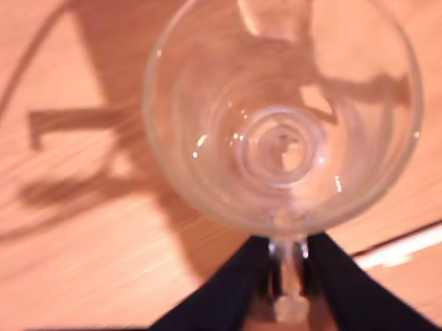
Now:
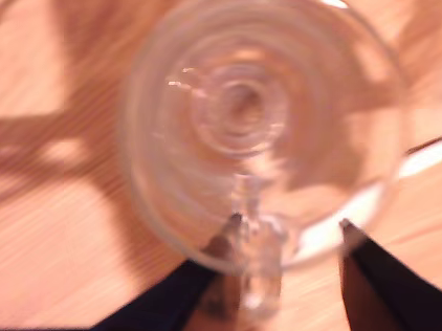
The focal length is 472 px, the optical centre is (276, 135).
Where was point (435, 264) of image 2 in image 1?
out of view
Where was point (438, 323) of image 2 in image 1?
on the gripper
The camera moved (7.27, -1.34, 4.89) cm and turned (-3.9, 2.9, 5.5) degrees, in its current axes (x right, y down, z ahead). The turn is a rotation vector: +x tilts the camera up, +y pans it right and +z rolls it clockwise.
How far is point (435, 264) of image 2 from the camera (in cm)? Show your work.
Match in image 1: out of view, so can't triangulate
Estimated depth ~ 23.1 cm
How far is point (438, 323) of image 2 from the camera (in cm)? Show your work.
Match in image 1: it moves with the camera, so can't triangulate
Estimated depth ~ 7.9 cm
